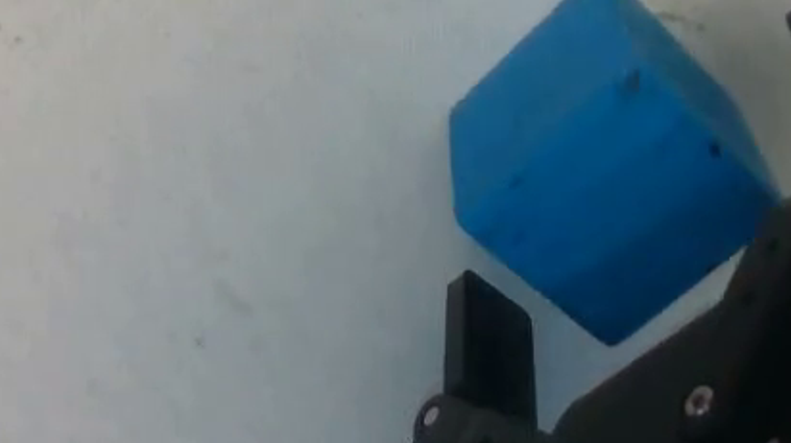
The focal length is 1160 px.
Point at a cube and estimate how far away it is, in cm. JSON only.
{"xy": [603, 175], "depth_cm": 23.1}
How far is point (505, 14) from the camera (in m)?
0.261
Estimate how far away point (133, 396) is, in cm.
32.0
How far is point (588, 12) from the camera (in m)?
0.246
